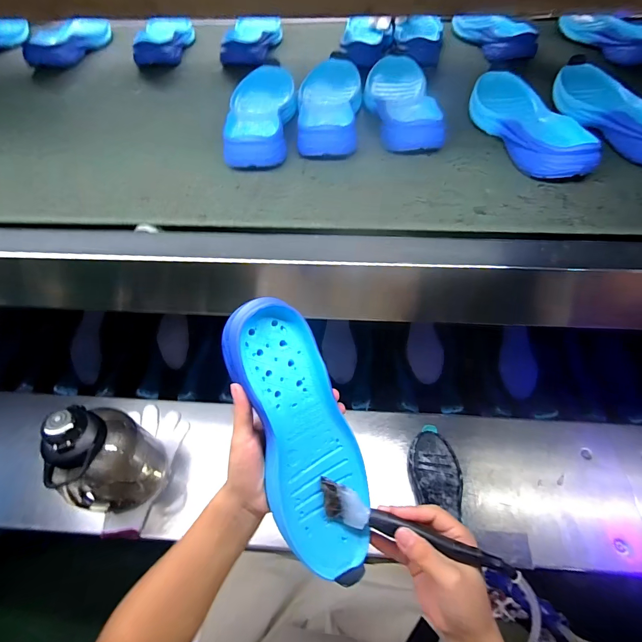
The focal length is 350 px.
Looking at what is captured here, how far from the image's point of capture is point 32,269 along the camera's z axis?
873 millimetres

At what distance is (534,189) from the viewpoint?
42.3 centimetres

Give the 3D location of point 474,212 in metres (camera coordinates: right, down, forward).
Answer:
(0.171, -0.122, 0.397)

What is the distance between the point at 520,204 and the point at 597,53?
533mm

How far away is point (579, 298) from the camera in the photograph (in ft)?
2.76

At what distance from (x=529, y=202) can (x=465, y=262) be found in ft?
0.43

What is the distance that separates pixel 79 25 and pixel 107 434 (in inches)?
31.79

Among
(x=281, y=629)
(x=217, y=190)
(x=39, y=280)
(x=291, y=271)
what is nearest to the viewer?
(x=217, y=190)

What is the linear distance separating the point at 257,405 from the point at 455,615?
23.7cm

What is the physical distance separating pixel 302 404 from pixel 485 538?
0.47 meters

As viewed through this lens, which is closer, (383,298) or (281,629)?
(281,629)

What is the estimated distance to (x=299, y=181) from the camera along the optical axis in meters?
0.44

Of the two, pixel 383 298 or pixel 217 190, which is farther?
pixel 383 298

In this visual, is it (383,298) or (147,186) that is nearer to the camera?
(147,186)

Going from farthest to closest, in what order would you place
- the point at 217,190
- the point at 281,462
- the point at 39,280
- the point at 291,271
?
the point at 39,280
the point at 291,271
the point at 217,190
the point at 281,462

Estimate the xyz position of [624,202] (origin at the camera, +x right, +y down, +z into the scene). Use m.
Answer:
(0.349, -0.137, 0.408)

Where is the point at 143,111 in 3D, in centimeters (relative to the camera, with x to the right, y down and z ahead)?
(-28.5, -33.7, 57.2)

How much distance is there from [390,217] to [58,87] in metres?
0.68

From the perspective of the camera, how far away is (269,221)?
40.3cm

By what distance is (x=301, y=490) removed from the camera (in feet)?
1.09

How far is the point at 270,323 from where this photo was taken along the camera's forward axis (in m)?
0.34

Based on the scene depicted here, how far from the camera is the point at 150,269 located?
2.007 feet

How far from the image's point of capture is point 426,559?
11.75 inches
